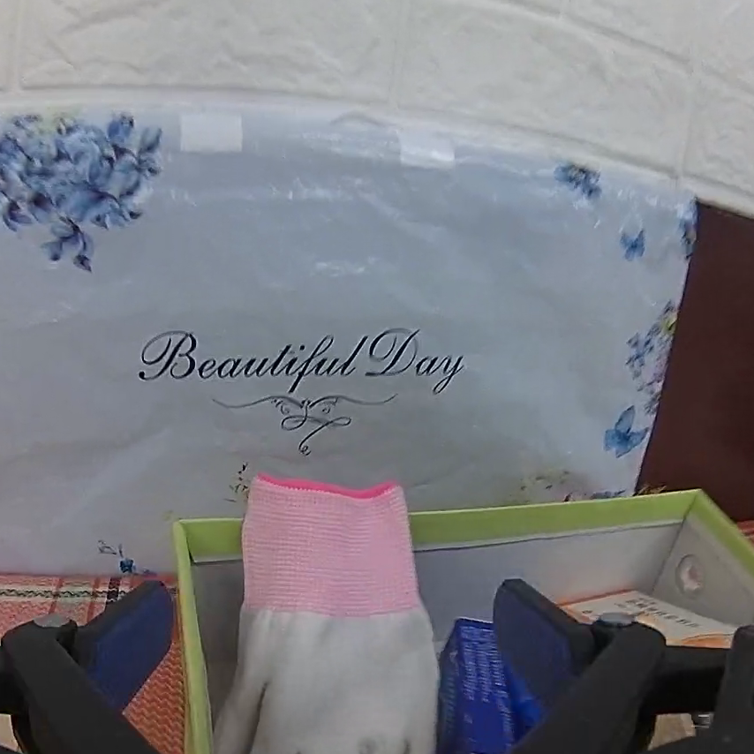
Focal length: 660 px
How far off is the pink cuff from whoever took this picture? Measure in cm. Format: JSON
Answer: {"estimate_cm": 26.3}
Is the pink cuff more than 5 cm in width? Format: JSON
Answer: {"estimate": true}
